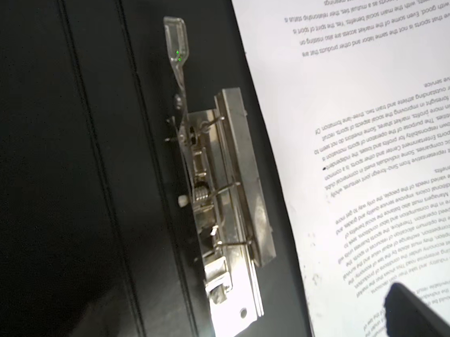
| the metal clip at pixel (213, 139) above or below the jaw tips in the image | Above. |
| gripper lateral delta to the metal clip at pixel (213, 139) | Left 16 mm. |
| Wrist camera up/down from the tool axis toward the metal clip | Up. |
